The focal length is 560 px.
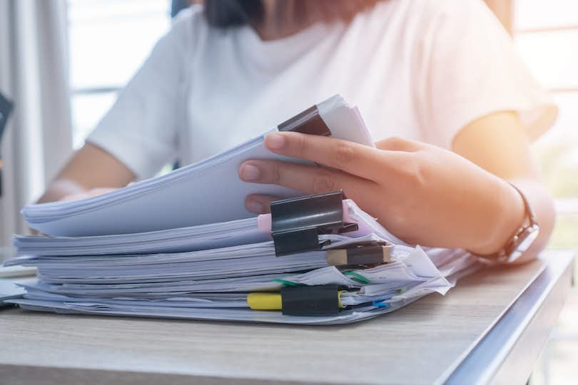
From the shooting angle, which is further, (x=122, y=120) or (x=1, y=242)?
(x=1, y=242)

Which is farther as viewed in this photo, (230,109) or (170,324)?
(230,109)

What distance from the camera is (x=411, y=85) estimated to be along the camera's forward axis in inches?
35.2

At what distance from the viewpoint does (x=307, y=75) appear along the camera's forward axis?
3.17ft

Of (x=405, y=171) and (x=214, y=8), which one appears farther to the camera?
(x=214, y=8)

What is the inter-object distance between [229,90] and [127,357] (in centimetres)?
78

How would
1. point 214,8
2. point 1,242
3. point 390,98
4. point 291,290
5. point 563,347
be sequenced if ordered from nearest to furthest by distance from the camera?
point 291,290 < point 390,98 < point 214,8 < point 1,242 < point 563,347

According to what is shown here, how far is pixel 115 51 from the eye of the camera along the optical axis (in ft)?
9.32

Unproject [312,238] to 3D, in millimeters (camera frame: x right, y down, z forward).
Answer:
(13, 27, 327)

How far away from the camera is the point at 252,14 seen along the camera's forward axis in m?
1.07

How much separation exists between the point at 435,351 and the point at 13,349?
214 mm

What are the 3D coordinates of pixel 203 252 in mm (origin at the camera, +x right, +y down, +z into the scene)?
(-56, 39, 366)

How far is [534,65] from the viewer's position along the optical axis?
2.28m

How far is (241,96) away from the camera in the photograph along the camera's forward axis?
0.99 meters

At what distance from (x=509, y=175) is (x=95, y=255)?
18.6 inches

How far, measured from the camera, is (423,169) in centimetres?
39

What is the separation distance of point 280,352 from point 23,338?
0.16 m

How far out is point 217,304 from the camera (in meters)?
0.37

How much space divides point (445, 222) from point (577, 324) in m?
2.63

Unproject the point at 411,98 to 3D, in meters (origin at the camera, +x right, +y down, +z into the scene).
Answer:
(0.19, -0.15, 0.90)

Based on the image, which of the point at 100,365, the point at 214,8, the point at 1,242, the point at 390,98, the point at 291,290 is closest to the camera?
the point at 100,365

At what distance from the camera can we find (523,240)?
1.72 feet

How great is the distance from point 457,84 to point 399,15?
0.75ft
